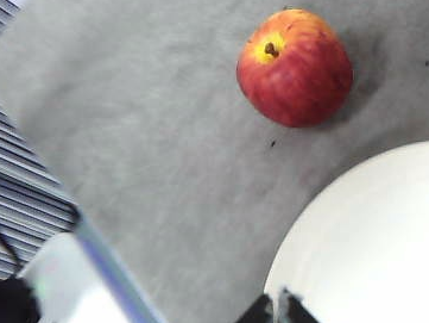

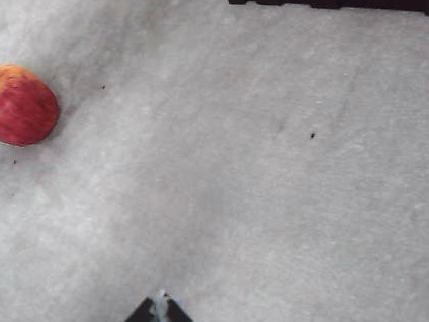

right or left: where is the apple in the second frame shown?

left

